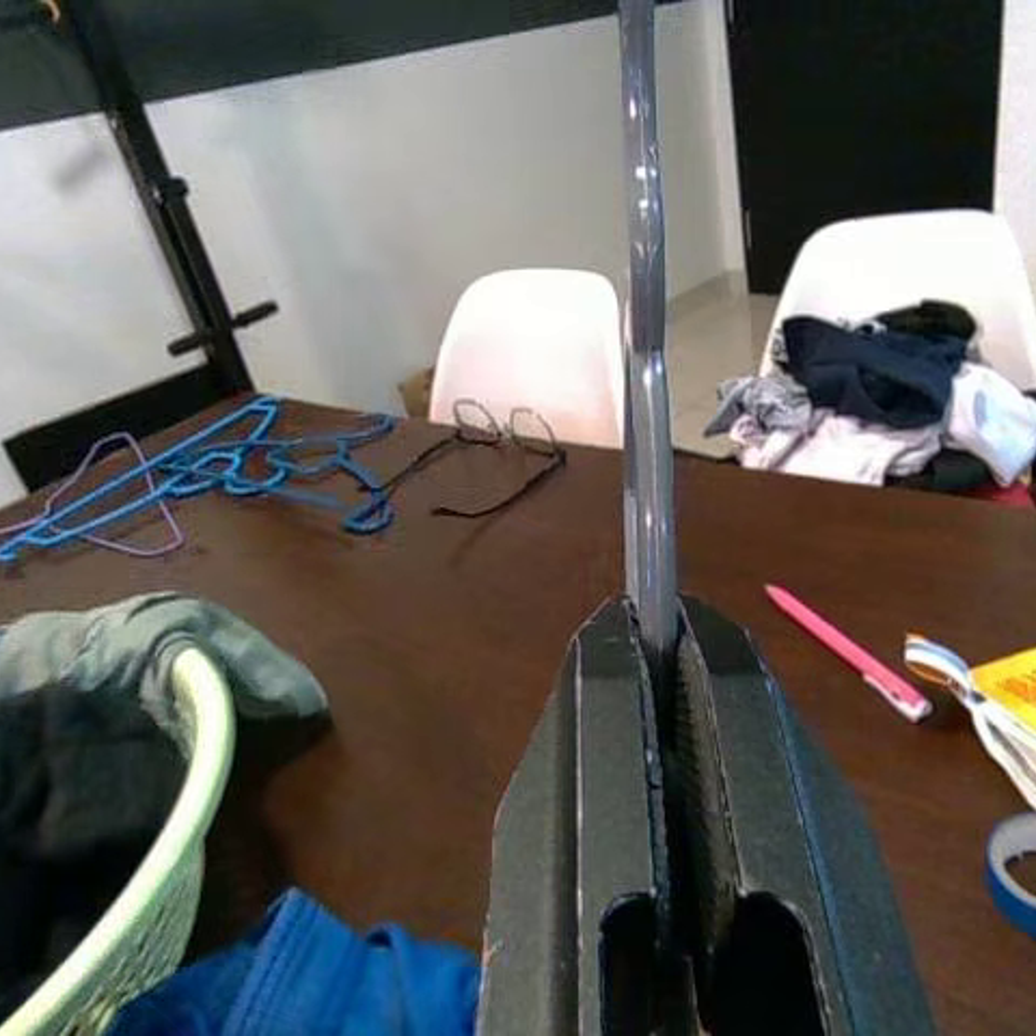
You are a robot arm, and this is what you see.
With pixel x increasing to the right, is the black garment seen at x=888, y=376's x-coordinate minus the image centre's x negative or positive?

positive

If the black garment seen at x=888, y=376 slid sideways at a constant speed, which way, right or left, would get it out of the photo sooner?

right

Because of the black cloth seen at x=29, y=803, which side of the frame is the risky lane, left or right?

left

